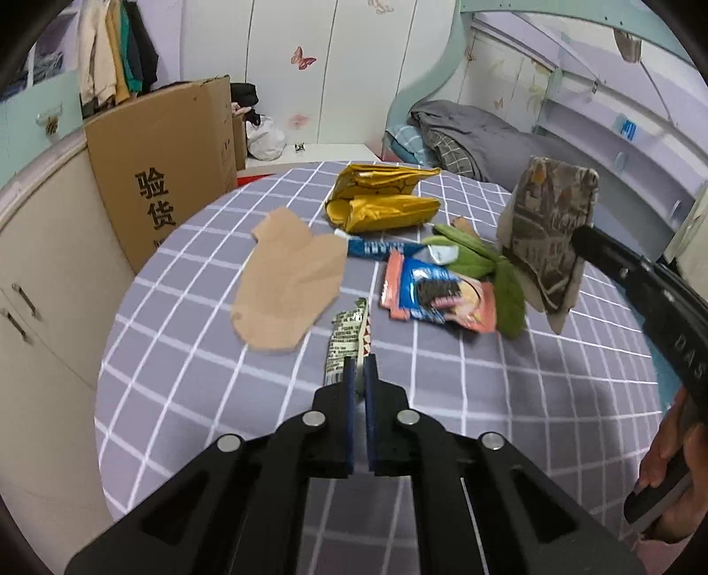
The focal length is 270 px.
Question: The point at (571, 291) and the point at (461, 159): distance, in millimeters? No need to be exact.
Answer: 976 mm.

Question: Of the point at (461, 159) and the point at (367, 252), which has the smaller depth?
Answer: The point at (367, 252).

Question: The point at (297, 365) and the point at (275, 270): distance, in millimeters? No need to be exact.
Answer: 71 mm.

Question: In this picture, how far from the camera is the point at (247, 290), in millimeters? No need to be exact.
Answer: 172 mm.

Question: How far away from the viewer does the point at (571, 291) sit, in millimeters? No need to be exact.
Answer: 129 mm.

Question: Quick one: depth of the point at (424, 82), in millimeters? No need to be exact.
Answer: 1108 mm.

